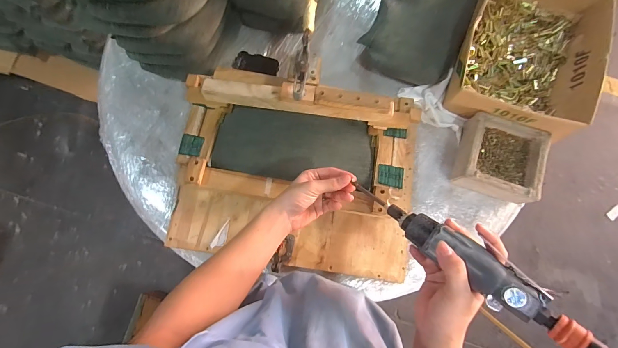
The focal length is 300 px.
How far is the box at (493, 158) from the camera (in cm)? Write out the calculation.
Edge pixels: (458, 145), (545, 170)
Physical size ≈ 21.1 cm
Apparent size = sqrt((545 - 458)^2 + (170 - 145)^2) = 91 px
Depth = focal length * physical size / apparent size = 300 * 21.1 / 91 = 69.6 cm
